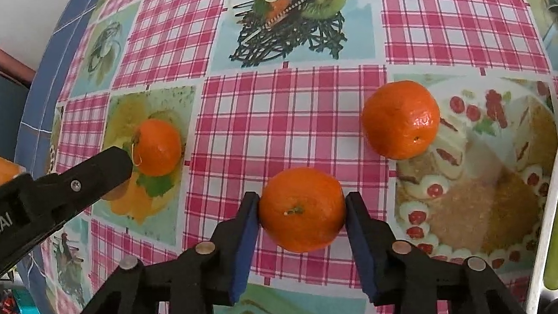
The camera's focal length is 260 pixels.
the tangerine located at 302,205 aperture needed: 3.7 cm
